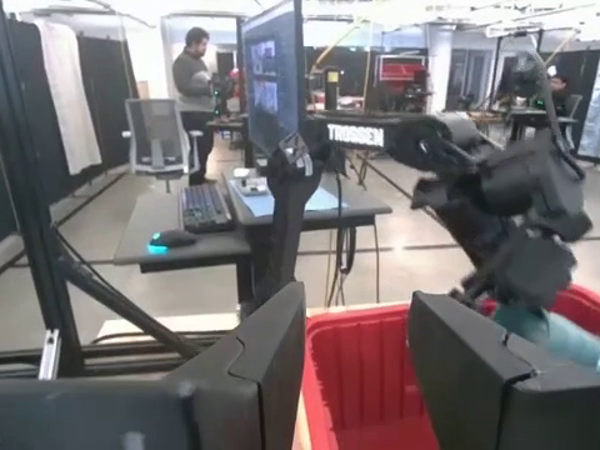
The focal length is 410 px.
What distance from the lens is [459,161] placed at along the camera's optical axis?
1.254 feet

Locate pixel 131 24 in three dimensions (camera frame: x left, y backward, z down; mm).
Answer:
(1914, -4676, -2288)

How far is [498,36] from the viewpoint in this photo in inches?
208.33

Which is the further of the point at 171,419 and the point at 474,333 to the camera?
the point at 474,333

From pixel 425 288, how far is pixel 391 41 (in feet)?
12.690

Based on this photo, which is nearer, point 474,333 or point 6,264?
point 474,333

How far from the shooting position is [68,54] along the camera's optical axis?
4102 mm

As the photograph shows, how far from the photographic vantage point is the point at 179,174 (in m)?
3.483

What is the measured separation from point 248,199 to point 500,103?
15.226ft

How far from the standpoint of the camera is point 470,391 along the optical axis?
68 mm

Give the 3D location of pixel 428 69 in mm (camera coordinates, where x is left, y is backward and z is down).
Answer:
(-1750, -5443, -2123)

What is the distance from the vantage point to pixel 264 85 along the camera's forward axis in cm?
121.0

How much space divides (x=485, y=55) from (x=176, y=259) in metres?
5.677

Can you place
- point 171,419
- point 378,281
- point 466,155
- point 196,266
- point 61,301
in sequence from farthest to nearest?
point 378,281, point 196,266, point 61,301, point 466,155, point 171,419

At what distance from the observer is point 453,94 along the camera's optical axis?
554.6cm

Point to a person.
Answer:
(194,75)

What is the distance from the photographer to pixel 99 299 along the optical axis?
0.695 meters

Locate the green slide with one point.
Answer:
[566, 340]

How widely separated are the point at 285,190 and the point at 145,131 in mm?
3152
